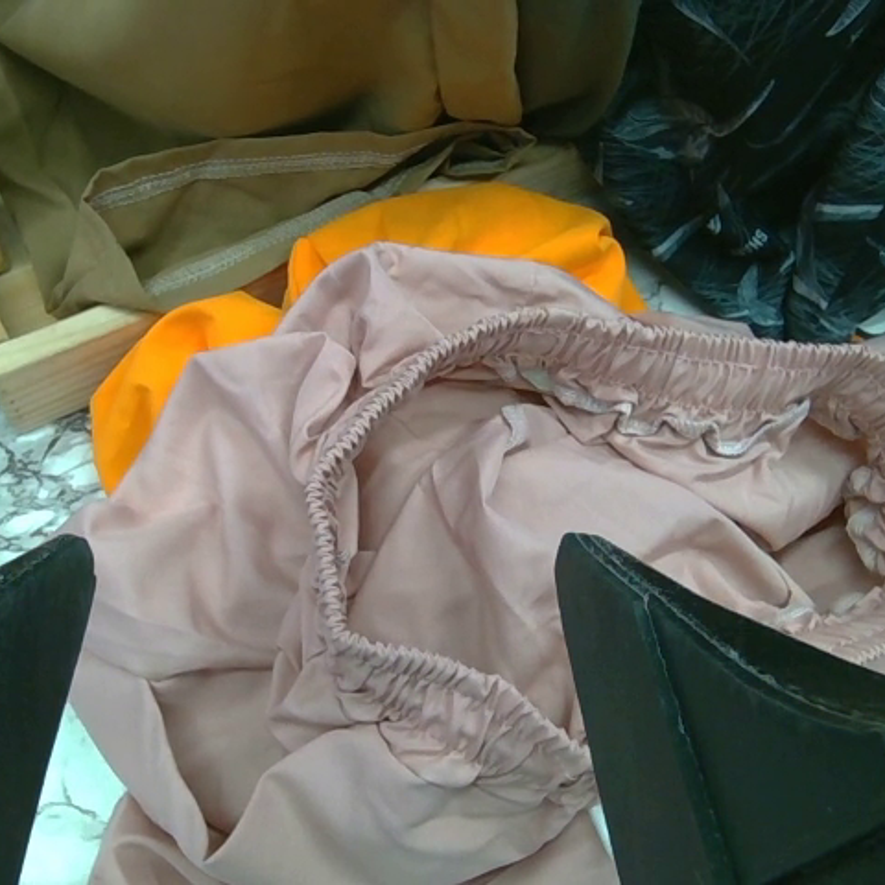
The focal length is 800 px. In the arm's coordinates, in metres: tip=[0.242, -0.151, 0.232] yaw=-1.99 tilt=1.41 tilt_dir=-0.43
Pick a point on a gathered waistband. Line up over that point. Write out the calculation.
Gathered waistband: at (611, 360)
Going straight down, the gripper lands at: (304, 703)
Offset right in the picture ≈ 0.105 m
Offset up in the picture ≈ 0.115 m
Picture right, in the arm's axes = (cos(yaw), sin(yaw)) = (cos(-1.99), sin(-1.99)) = (-0.407, -0.913)
Picture up, in the arm's axes = (-sin(yaw), cos(yaw)) = (0.913, -0.407)
Move = offset right · picture right + offset up · picture up = 0.105 · (-0.407, -0.913) + 0.115 · (0.913, -0.407) = (0.062, -0.143) m
New position = tip + move = (0.242, -0.151) + (0.062, -0.143) = (0.304, -0.294) m
Length of the move = √(0.062² + (-0.143)²) = 0.156 m
Lined up before the move (within 0.02 m)? 0.156 ≥ 0.02, so no
